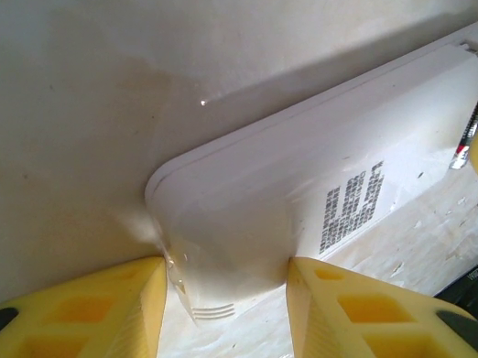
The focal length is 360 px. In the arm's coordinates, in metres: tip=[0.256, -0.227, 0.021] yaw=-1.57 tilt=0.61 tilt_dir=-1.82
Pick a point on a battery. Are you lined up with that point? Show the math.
Battery: at (475, 124)
Where the gripper would land if it went straight down: (225, 272)
Offset right in the image: about 0.086 m
Offset up in the image: about 0.022 m
Image right, in the arm's axes = (cos(yaw), sin(yaw)) = (cos(-1.57), sin(-1.57)) = (0.001, -1.000)
Image up, in the arm's axes = (-sin(yaw), cos(yaw)) = (1.000, 0.001)
Move = offset right * image right + offset up * image up = 0.086 * (0.001, -1.000) + 0.022 * (1.000, 0.001) = (0.022, -0.086) m
Target = tip + move = (0.256, -0.227) + (0.022, -0.086) = (0.278, -0.313) m
Distance to move = sqrt(0.022^2 + (-0.086)^2) = 0.089 m
Lined up (within 0.02 m)? 0.089 >= 0.02, so no
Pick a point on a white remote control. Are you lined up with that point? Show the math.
White remote control: at (320, 166)
Where the gripper would land if it went straight down: (225, 272)
Offset right in the image: about 0.018 m
Offset up in the image: about 0.033 m
Image right, in the arm's axes = (cos(yaw), sin(yaw)) = (cos(-1.57), sin(-1.57)) = (0.001, -1.000)
Image up, in the arm's axes = (-sin(yaw), cos(yaw)) = (1.000, 0.001)
Move = offset right * image right + offset up * image up = 0.018 * (0.001, -1.000) + 0.033 * (1.000, 0.001) = (0.033, -0.018) m
Target = tip + move = (0.256, -0.227) + (0.033, -0.018) = (0.289, -0.245) m
Distance to move = sqrt(0.033^2 + (-0.018)^2) = 0.038 m
Lined up (within 0.02 m)? 0.038 >= 0.02, so no
